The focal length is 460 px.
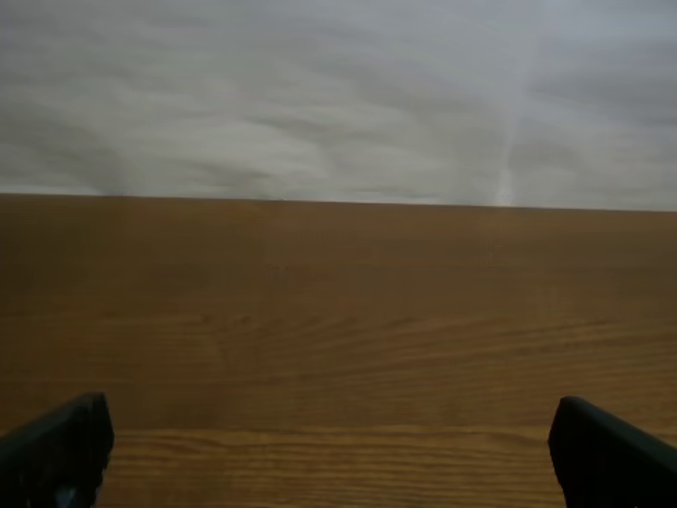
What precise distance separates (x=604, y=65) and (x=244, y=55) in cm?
44.7

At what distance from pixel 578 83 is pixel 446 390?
45.8 centimetres

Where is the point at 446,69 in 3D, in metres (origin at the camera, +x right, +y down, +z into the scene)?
(0.134, -0.228, 0.570)

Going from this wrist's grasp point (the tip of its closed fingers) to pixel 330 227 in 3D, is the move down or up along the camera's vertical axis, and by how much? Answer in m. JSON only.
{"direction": "up", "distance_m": 0.069}

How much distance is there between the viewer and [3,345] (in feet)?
1.175

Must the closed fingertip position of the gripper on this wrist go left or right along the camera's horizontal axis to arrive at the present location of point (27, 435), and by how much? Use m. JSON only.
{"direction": "left", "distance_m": 0.050}

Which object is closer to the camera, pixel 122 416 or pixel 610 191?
pixel 122 416

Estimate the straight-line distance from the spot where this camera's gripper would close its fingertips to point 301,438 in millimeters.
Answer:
222

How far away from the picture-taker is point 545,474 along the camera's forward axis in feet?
0.940

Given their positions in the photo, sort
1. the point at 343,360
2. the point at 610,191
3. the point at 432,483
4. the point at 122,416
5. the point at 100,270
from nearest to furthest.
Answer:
the point at 432,483 < the point at 122,416 < the point at 343,360 < the point at 100,270 < the point at 610,191

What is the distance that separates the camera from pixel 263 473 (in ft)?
0.902

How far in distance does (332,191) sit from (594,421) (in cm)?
57.6

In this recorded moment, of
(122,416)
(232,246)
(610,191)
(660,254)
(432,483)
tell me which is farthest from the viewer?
(610,191)

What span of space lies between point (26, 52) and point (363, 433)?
0.578 m

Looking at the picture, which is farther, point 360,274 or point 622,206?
point 622,206

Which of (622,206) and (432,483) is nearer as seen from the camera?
(432,483)

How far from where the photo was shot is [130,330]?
0.383m

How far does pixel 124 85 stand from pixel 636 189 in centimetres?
71.1

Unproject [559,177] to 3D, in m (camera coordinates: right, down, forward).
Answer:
(0.310, -0.108, 0.649)

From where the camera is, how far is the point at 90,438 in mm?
91

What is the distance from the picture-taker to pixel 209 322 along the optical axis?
15.69 inches

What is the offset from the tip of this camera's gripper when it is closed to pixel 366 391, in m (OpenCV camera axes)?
(0.023, 0.066, 0.242)

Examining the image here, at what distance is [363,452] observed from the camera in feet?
0.960

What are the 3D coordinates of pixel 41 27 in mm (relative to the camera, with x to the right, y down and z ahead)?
(-348, -265, 521)

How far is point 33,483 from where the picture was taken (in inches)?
2.94

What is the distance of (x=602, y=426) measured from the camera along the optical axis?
0.080 metres

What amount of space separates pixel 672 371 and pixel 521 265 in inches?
6.94
